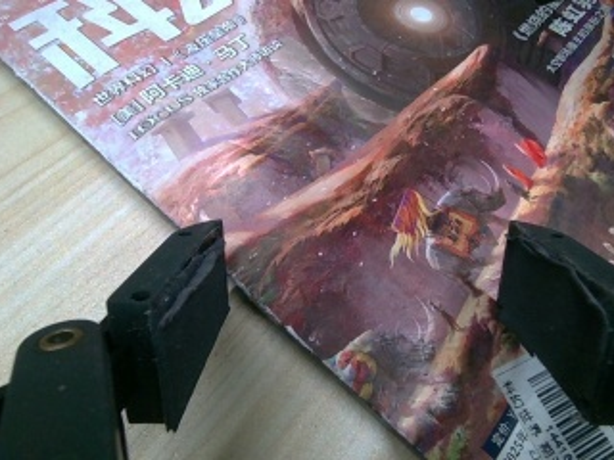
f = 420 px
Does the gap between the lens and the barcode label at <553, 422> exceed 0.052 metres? Yes.
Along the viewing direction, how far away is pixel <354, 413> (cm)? 9.6 centimetres.
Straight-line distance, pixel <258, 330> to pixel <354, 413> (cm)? 3.0 centimetres.
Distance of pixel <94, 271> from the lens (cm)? 10.9 centimetres.
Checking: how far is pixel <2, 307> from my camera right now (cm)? 10.4 centimetres.
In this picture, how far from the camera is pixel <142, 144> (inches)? 5.1 inches.
